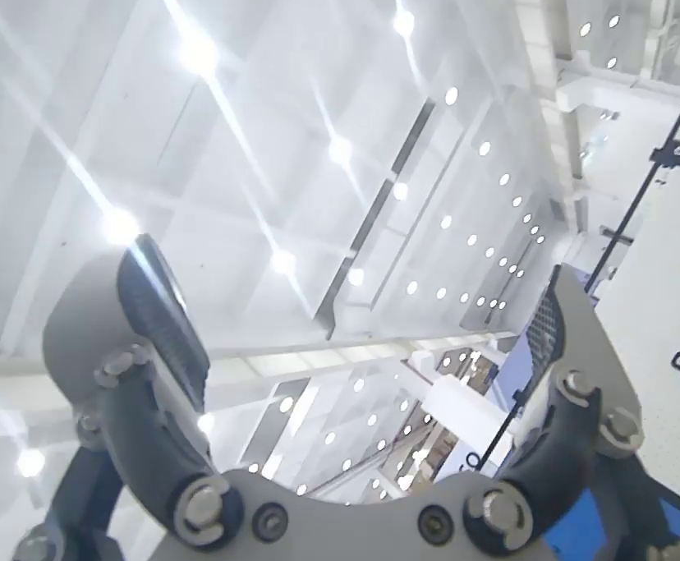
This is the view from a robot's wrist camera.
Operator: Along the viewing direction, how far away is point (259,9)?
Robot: Approx. 590.4 centimetres
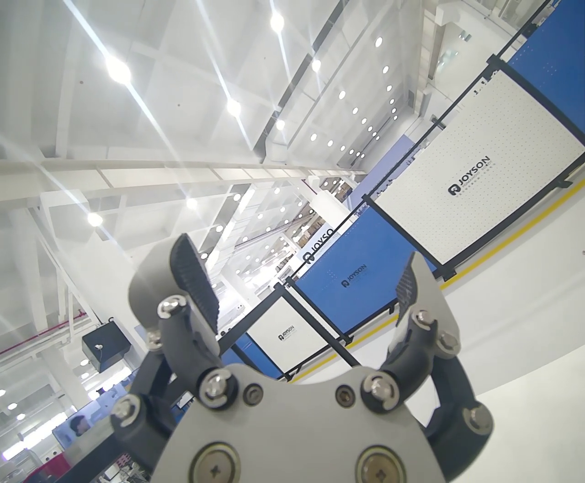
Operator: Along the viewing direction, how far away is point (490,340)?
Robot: Approx. 118.0 centimetres
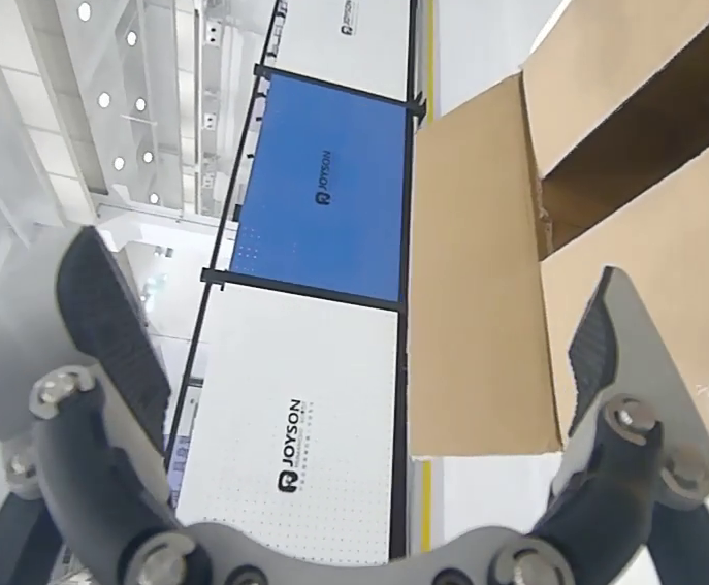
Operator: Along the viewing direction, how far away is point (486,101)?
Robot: Approx. 42.7 centimetres
